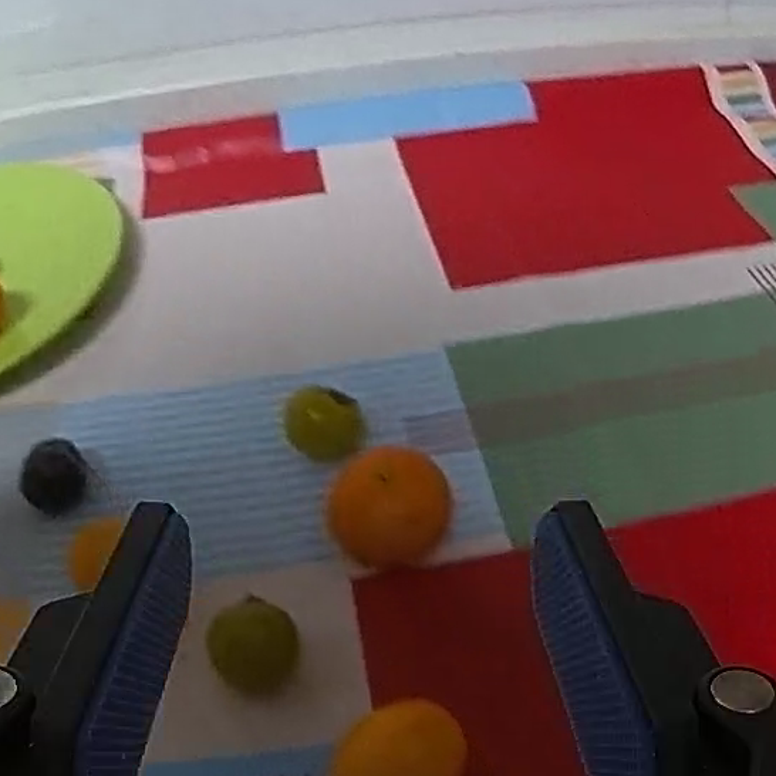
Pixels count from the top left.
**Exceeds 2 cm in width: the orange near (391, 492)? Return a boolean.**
true

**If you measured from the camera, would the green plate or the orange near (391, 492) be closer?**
The orange, I think.

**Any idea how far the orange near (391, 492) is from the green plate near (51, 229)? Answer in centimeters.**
I'd say 27.1 cm.

